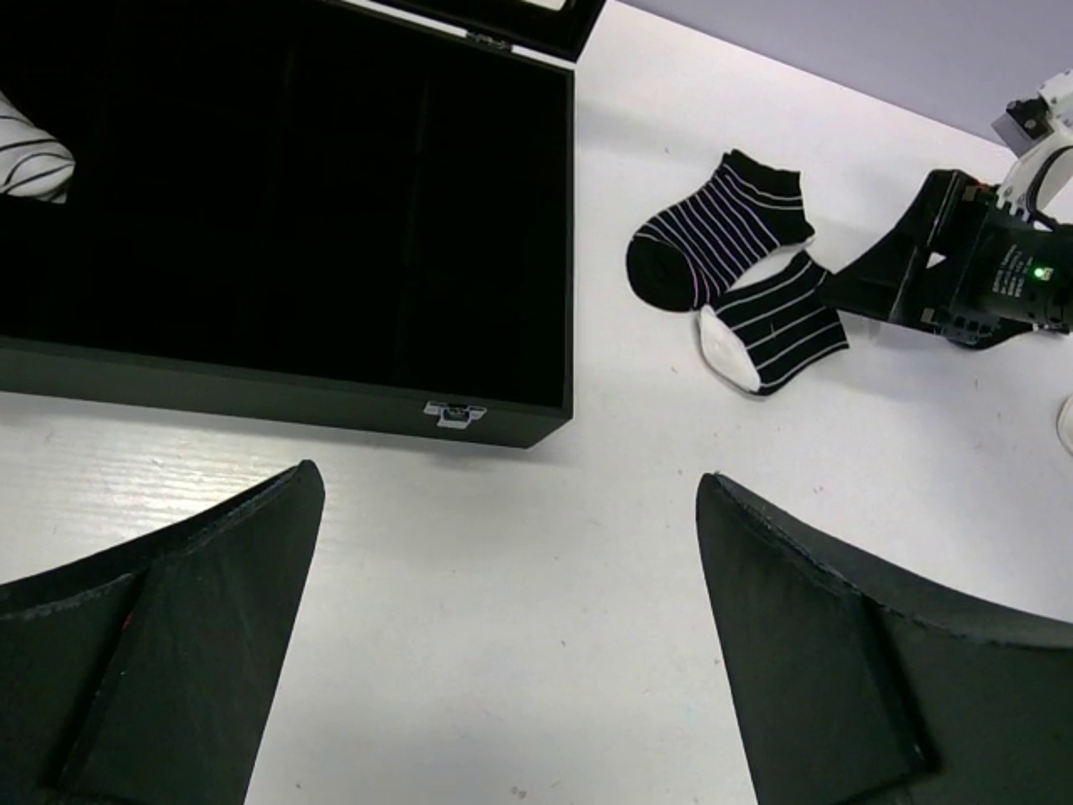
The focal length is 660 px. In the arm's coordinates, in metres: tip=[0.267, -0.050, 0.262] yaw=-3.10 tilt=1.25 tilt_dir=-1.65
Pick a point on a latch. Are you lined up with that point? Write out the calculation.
Latch: at (456, 418)
Spot straight below the gripper: (371, 576)
Gap right in the picture ≈ 0.027 m
Gap up in the picture ≈ 0.075 m
Picture right, in the arm's axes = (cos(yaw), sin(yaw)) = (cos(-3.10), sin(-3.10)) = (-0.999, -0.042)
Picture up, in the arm's axes = (-sin(yaw), cos(yaw)) = (0.042, -0.999)
Move = gap right × picture right + gap up × picture up = 0.027 × (-0.999, -0.042) + 0.075 × (0.042, -0.999) = (-0.024, -0.076) m
Target = tip + move = (0.267, -0.050) + (-0.024, -0.076) = (0.243, -0.126) m
Distance to move = √((-0.024)² + (-0.076)²) = 0.080 m
Lined up (within 0.02 m)? 0.080 ≥ 0.02, so no
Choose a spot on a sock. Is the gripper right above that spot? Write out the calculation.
Sock: at (691, 252)
Spot straight below the gripper: (371, 576)
Gap right in the picture ≈ 0.218 m
Gap up in the picture ≈ 0.252 m
Picture right, in the arm's axes = (cos(yaw), sin(yaw)) = (cos(-3.10), sin(-3.10)) = (-0.999, -0.042)
Picture up, in the arm's axes = (-sin(yaw), cos(yaw)) = (0.042, -0.999)
Move = gap right × picture right + gap up × picture up = 0.218 × (-0.999, -0.042) + 0.252 × (0.042, -0.999) = (-0.207, -0.261) m
Target = tip + move = (0.267, -0.050) + (-0.207, -0.261) = (0.060, -0.311) m
Distance to move = √((-0.207)² + (-0.261)²) = 0.333 m
Lined up (within 0.02 m)? 0.333 ≥ 0.02, so no
